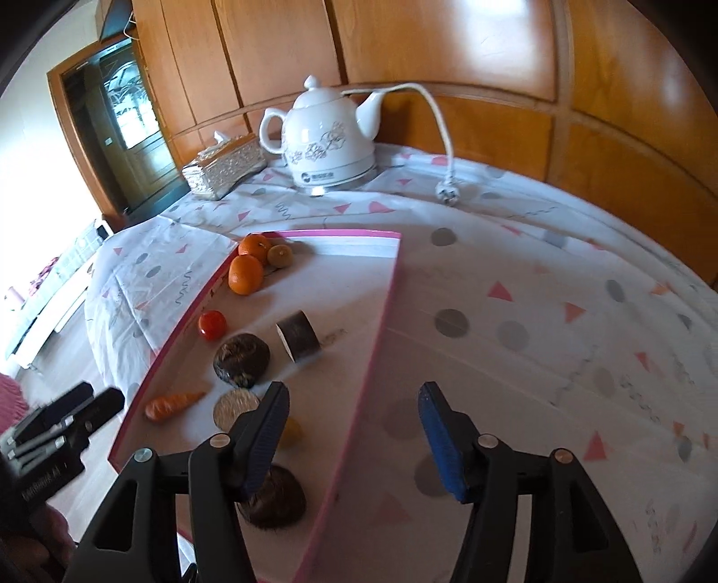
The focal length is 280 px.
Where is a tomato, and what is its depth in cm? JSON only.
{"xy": [213, 322], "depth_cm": 22.8}
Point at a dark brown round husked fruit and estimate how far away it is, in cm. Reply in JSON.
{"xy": [242, 357], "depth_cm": 19.2}
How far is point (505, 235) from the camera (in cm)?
25.9
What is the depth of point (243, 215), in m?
0.41
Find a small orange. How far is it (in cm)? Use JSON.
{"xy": [245, 268], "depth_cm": 25.5}
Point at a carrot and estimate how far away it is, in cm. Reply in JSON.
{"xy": [163, 407], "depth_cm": 17.9}
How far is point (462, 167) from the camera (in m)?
0.36
